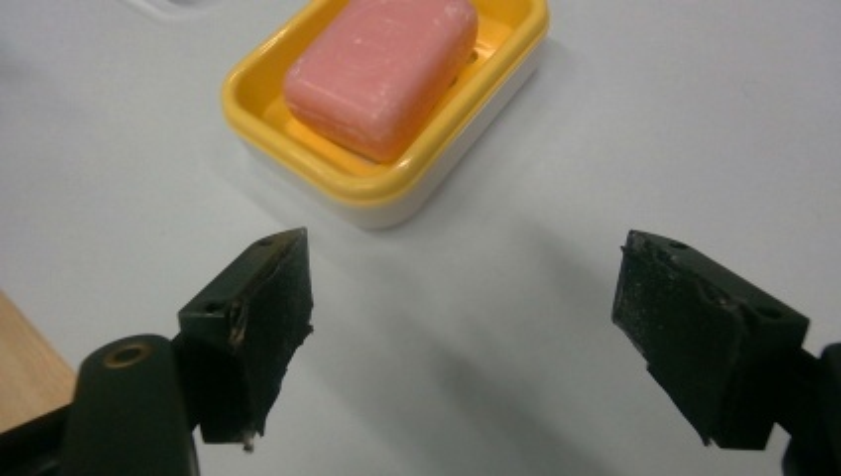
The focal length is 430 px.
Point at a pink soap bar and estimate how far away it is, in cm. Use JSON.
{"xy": [371, 74], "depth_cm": 16.2}
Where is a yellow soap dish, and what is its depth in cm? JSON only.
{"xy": [375, 193], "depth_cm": 14.8}
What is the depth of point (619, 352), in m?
0.153
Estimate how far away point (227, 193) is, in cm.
19.4
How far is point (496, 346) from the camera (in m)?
0.158
